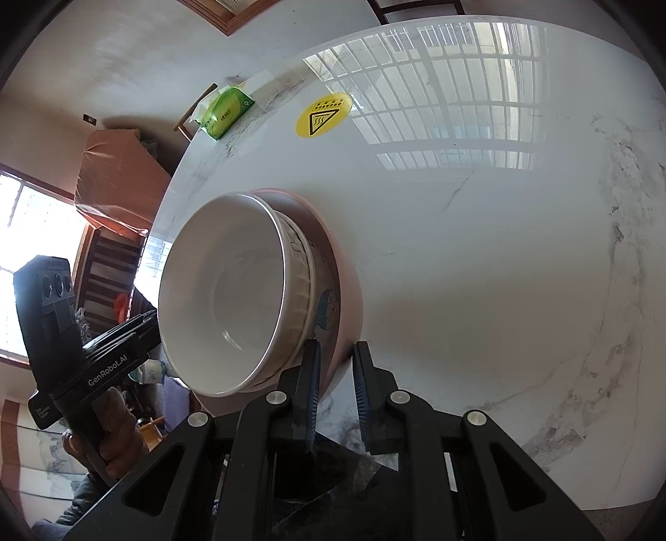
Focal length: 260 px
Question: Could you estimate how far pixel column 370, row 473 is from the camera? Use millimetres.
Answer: It's about 252 millimetres away.

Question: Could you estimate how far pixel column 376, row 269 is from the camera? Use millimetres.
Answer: It's about 219 millimetres away.

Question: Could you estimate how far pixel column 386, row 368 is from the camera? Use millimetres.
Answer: It's about 193 millimetres away.

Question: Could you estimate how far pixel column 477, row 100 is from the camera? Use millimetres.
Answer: It's about 197 millimetres away.

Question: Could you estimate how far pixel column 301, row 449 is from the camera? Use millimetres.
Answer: It's about 64 millimetres away.

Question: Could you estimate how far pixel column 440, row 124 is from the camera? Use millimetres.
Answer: It's about 216 millimetres away.

